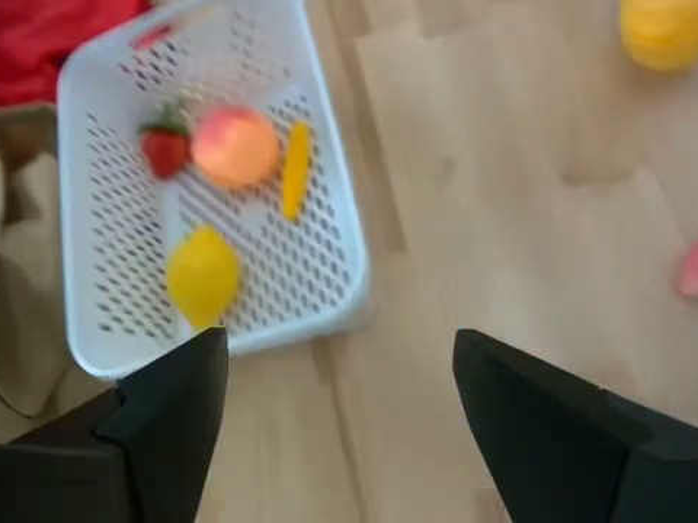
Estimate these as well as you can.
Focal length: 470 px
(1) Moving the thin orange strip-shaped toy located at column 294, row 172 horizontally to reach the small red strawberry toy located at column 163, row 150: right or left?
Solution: left
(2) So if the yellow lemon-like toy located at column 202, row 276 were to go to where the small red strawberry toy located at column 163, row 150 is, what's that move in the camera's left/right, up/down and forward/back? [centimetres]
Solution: 3.7 to the left, 8.5 up, 4.8 forward
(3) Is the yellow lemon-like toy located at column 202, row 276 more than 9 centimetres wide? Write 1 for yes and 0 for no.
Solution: 0
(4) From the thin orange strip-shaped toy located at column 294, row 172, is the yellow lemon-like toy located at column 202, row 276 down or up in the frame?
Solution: down
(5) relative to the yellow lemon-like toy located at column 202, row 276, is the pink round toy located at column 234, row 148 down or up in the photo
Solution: up
